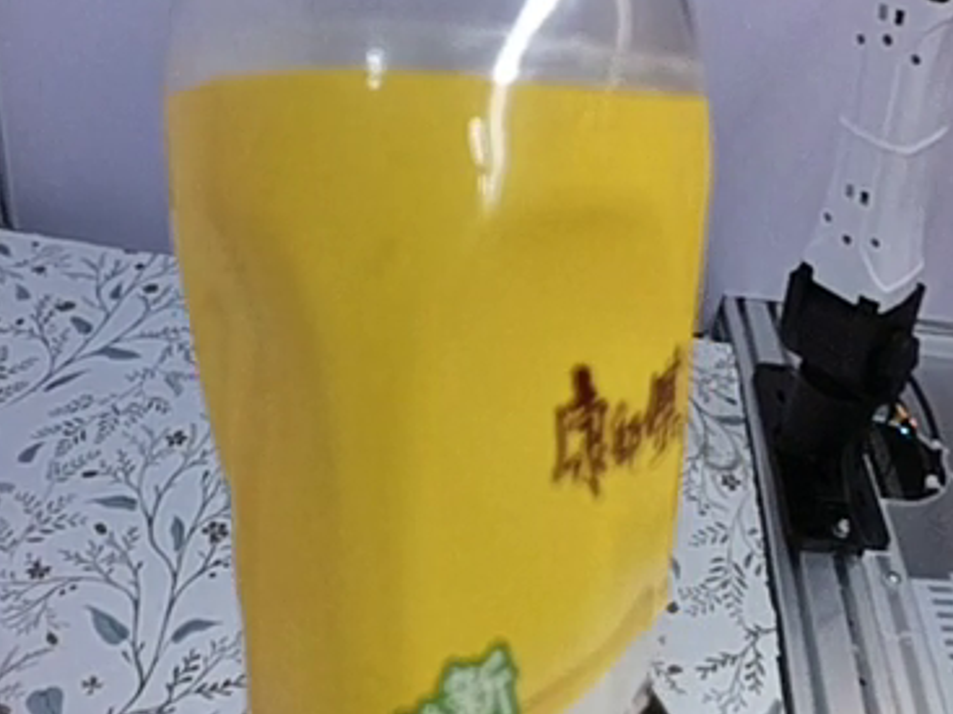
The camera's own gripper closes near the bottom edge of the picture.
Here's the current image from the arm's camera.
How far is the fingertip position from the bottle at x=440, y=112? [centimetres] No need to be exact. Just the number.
8
